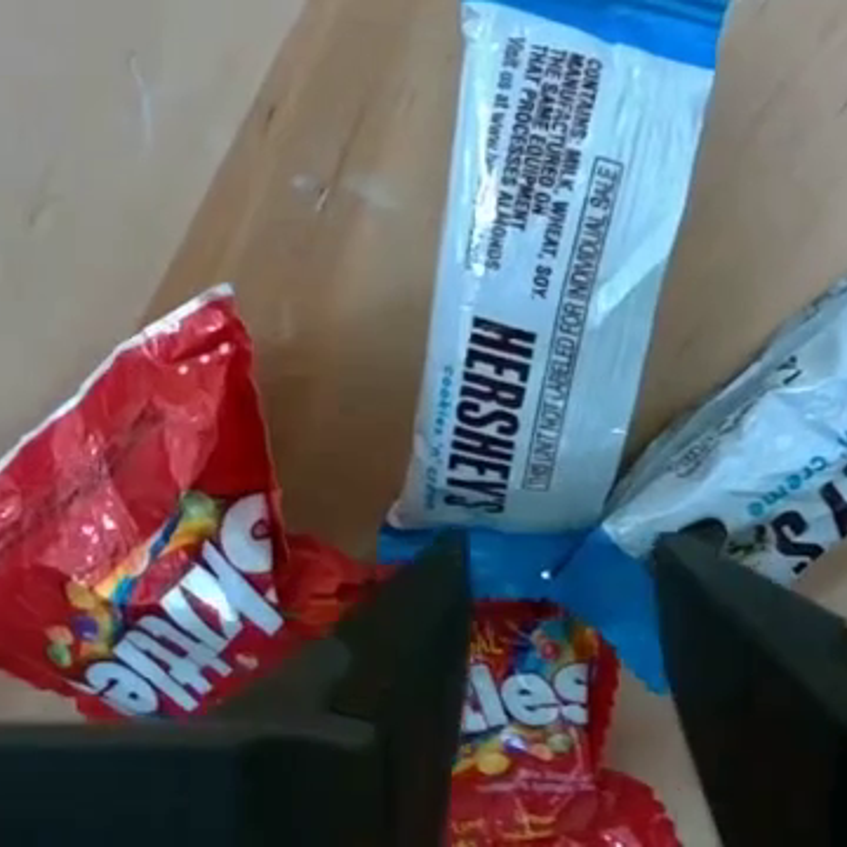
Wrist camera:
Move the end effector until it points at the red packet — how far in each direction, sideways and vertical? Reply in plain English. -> Before approaching the red packet, the arm must first move 0.005 m to the left and 0.030 m down.
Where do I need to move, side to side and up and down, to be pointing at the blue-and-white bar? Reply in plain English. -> To face the blue-and-white bar head-on, the hand should translate 0.004 m to the left and 0.040 m up.
